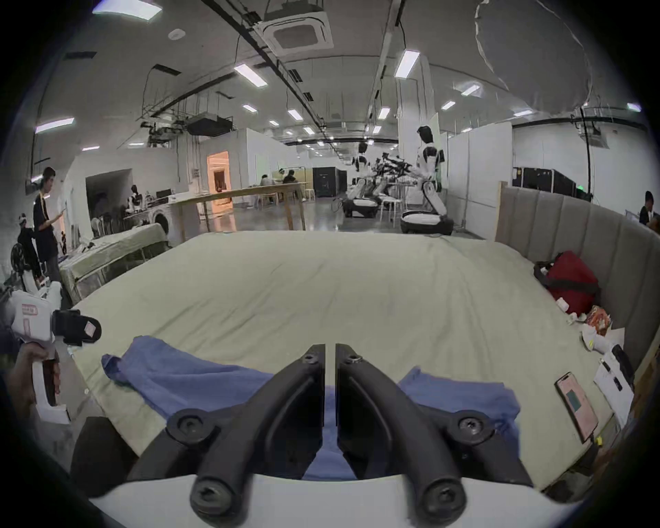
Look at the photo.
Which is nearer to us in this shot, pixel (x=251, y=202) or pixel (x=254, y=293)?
Pixel (x=254, y=293)
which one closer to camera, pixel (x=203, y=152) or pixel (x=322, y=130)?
Pixel (x=203, y=152)
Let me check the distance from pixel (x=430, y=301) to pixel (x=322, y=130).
About 8.92 metres
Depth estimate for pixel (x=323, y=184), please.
About 7.76 metres
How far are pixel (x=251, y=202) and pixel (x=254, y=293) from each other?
About 7.12 metres
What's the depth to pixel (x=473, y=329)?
About 0.33 metres
